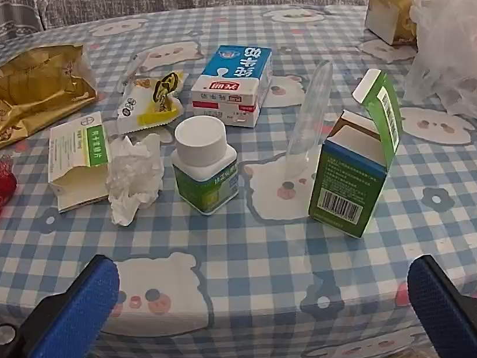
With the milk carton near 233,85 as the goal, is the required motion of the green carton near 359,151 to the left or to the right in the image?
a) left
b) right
a) left

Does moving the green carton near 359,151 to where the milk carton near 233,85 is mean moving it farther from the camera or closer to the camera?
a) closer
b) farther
b) farther

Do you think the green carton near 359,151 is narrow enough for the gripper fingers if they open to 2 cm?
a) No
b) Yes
a) No

